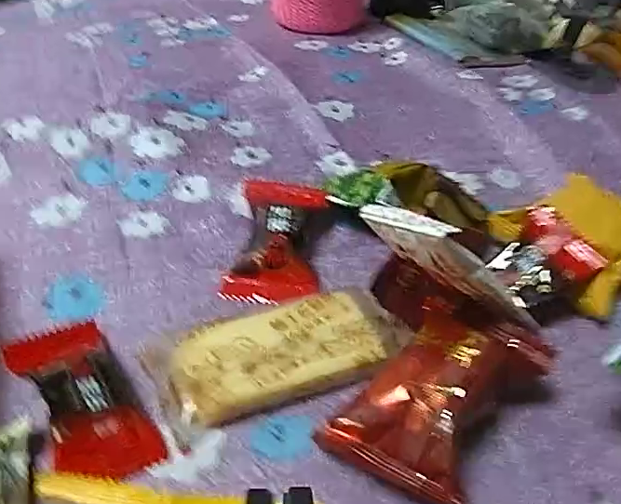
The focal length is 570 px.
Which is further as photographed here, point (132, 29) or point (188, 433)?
point (132, 29)

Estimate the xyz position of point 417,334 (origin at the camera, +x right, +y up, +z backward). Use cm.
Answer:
(3.4, -2.5, -17.9)

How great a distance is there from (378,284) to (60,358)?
0.375 feet

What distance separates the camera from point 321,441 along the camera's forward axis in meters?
0.162

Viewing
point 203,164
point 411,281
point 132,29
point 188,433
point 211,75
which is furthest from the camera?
point 132,29

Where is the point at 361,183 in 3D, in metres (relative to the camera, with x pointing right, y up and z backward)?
(0.022, 0.030, -0.246)

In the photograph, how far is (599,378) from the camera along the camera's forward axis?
198 millimetres

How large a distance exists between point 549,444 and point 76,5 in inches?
23.02

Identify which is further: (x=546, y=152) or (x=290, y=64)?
(x=290, y=64)

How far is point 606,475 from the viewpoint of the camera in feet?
0.543

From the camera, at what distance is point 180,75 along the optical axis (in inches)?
14.83

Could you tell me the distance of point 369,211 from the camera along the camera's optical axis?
0.612 ft

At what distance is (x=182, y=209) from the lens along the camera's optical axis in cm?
25.8

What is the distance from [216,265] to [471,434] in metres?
0.119

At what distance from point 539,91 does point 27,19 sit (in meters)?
0.483

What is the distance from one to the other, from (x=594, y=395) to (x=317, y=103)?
0.731 ft

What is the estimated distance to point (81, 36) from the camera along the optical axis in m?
0.453

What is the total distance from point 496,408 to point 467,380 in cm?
3.4

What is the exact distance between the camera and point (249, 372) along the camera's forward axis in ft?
0.588

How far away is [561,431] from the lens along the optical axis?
0.588 ft

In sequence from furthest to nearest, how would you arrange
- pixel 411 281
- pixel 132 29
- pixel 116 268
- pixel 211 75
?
pixel 132 29 → pixel 211 75 → pixel 116 268 → pixel 411 281

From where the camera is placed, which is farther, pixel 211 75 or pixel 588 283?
pixel 211 75

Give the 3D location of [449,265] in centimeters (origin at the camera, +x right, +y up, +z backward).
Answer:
(4.3, -0.3, -17.6)
